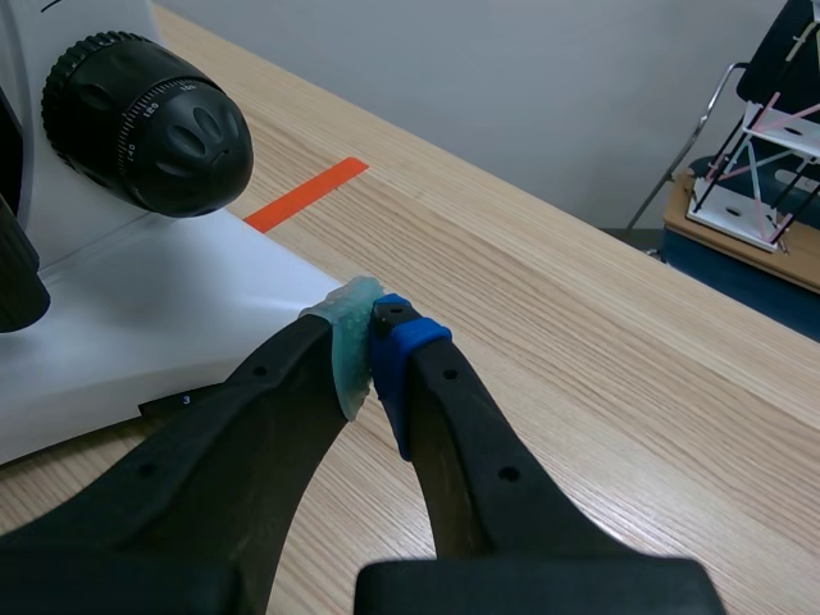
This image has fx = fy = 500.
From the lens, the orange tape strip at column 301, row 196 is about 14.1 in away.
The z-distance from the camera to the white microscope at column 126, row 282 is 8.3 in.
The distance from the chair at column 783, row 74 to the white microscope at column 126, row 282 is 37.1 in.
